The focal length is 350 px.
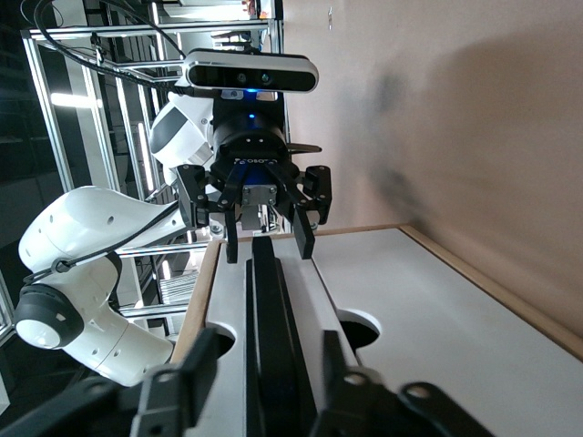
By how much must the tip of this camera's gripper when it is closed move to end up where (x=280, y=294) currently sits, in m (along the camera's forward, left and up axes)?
(0.038, -0.003, 0.017)

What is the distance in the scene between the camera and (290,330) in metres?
0.189

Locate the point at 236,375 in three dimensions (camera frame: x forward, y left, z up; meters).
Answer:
(0.164, 0.027, -0.073)

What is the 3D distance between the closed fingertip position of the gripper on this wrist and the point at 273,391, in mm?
27

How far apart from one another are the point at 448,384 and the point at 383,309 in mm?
63

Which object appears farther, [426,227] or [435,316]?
[426,227]

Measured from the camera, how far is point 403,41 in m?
0.339

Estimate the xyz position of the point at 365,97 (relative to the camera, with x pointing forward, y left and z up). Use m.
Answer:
(0.458, -0.094, 0.159)

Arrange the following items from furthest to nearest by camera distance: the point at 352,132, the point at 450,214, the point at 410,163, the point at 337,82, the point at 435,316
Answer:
1. the point at 337,82
2. the point at 352,132
3. the point at 410,163
4. the point at 450,214
5. the point at 435,316

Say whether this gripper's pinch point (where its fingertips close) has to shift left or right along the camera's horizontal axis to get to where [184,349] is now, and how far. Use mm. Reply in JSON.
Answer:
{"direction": "left", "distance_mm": 46}

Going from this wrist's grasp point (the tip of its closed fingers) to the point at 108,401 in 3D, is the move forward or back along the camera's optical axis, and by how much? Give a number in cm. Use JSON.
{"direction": "back", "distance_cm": 5.9}

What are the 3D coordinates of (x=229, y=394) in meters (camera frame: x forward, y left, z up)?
(0.152, 0.028, -0.076)

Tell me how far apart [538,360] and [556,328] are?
1.20 inches

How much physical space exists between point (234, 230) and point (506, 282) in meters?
0.192

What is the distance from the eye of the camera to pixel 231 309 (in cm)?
21.7

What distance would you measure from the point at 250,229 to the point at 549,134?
23.7cm

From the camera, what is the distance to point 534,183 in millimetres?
197

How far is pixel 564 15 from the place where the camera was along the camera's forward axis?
0.169m

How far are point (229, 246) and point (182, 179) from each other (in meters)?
0.074

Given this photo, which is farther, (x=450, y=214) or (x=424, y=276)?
(x=450, y=214)

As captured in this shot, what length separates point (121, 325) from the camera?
23.46 inches

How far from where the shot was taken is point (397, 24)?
0.347m

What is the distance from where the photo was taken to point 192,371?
0.123 meters

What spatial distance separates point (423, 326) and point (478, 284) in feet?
0.221

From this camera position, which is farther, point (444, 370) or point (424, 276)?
point (424, 276)

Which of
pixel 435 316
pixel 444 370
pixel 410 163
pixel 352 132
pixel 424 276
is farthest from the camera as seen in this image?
pixel 352 132

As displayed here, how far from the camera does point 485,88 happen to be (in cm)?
22.8
